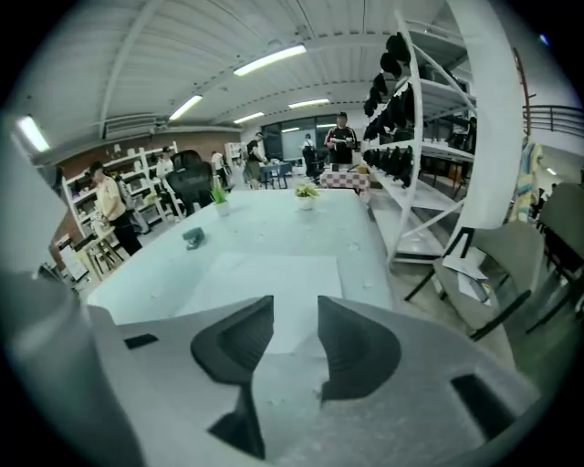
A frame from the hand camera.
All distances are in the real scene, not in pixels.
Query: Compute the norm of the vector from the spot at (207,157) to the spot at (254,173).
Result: Looks like 273 centimetres.
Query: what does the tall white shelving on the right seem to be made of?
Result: it looks like it's made of white painted metal.
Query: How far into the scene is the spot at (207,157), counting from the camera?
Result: Around 436 centimetres.
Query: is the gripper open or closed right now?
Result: the gripper is open, with a gap between its two dark fingers.
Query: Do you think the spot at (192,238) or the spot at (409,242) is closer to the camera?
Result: Pretty sure it's the spot at (192,238).
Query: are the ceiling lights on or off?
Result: the ceiling lights are on.
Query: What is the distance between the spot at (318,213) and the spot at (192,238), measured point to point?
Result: 33 centimetres or so.
